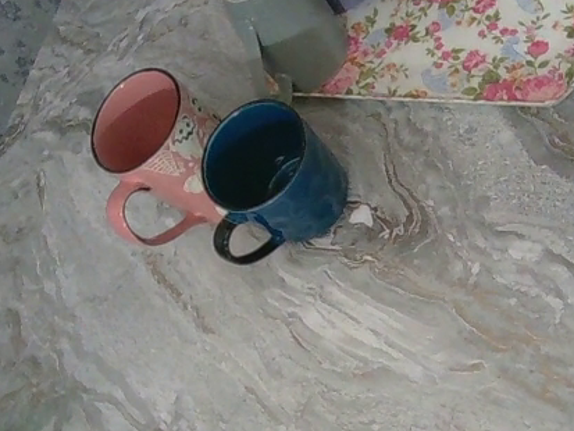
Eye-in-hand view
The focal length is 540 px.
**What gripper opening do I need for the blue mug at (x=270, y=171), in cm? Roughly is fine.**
It's about 9 centimeters across.

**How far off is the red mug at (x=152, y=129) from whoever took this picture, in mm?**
It's roughly 453 millimeters from the lens.

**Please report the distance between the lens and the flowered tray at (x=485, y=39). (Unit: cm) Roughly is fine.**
44 centimeters.

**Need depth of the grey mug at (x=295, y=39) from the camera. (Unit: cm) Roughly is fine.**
It's about 44 centimeters away.

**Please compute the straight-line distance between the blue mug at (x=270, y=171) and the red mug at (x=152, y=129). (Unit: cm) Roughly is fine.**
It's about 10 centimeters.

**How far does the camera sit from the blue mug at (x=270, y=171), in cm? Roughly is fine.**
It's roughly 47 centimeters from the lens.

